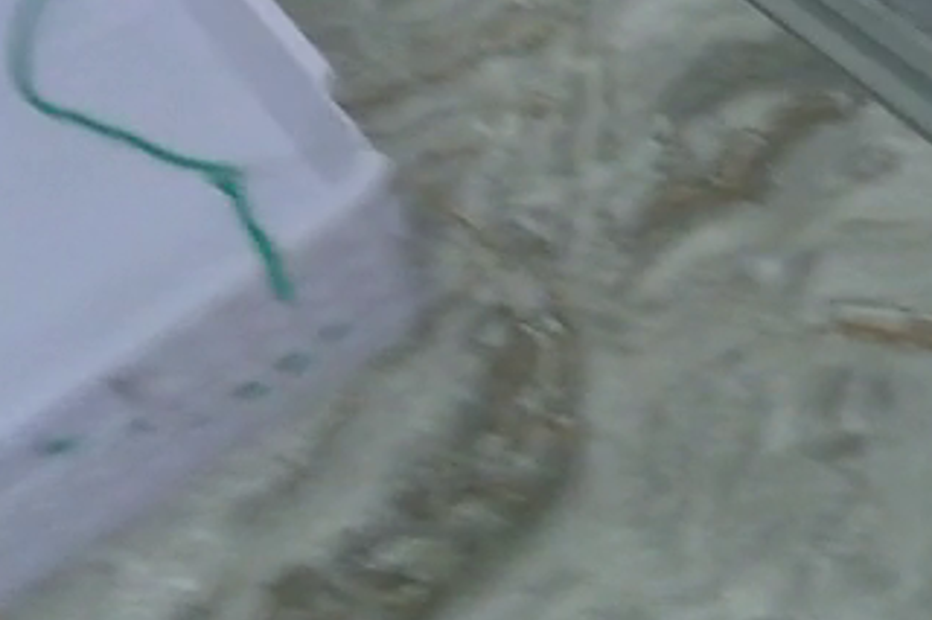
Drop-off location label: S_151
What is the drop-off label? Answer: S_151
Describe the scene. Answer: A pale, whitish-lilac object with a straight edge and a corner sits on a marbled surface of grey, cream and brown. A thin green line runs across it, and there are a few small dark green marks along its side. The picture is rather blurry.
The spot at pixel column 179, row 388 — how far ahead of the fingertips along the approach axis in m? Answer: About 0.179 meters
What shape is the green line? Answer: Wavy and bent
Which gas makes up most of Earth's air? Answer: Nitrogen
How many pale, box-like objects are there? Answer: One
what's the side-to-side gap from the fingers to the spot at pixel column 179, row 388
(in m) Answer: Left by 0.093 meters
